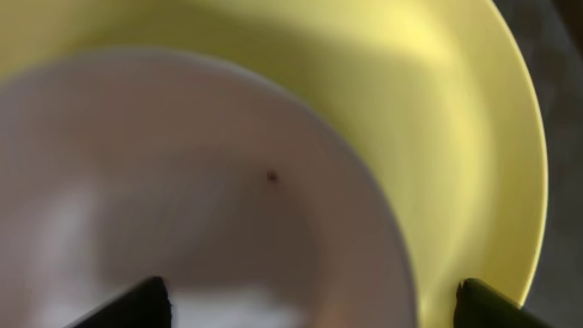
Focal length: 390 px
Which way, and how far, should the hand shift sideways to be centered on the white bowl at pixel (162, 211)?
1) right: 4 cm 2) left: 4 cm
2) left: 4 cm
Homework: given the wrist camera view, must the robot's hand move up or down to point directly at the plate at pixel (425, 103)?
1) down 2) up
2) up
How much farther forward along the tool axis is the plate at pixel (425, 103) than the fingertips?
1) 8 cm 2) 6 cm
2) 6 cm
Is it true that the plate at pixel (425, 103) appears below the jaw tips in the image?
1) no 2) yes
1) no
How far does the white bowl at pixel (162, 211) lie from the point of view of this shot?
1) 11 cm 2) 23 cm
1) 11 cm
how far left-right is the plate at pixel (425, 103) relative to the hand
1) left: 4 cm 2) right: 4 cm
2) right: 4 cm
